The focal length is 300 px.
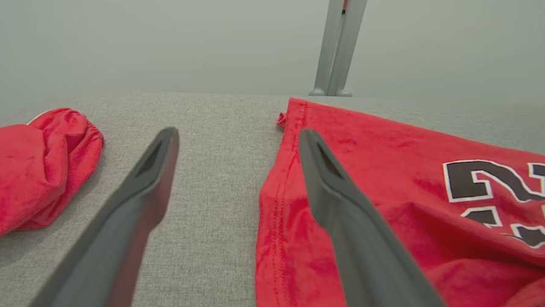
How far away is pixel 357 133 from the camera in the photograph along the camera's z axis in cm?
29.2

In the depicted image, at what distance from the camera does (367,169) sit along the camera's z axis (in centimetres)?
27.2

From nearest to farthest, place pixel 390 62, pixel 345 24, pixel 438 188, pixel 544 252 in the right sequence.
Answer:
pixel 544 252 → pixel 438 188 → pixel 345 24 → pixel 390 62

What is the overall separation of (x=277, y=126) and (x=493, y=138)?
0.25 meters

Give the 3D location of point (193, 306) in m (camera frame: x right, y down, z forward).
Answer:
(-0.048, 0.092, 0.182)

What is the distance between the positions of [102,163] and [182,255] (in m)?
0.13

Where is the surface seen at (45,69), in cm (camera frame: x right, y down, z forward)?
(-55.1, -20.1, 63.2)

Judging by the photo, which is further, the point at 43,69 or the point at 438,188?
the point at 43,69

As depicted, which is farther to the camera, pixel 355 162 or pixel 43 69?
pixel 43 69

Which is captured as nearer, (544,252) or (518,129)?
(544,252)

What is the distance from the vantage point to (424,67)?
731 mm

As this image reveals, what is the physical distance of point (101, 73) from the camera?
65.5 centimetres

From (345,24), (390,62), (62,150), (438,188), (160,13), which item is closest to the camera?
(62,150)

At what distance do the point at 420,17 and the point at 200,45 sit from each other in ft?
1.58

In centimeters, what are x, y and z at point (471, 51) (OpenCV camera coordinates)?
(45.2, -23.3, 71.7)

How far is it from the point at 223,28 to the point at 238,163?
17.77 inches

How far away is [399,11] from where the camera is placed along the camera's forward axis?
0.65 meters

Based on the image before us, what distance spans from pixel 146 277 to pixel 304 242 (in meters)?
0.11

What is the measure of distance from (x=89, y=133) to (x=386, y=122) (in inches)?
11.05

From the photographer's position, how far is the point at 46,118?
10.79 inches

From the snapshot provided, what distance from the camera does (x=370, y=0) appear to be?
62.7 centimetres

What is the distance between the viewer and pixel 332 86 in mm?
745

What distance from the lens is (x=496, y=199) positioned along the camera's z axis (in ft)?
0.77
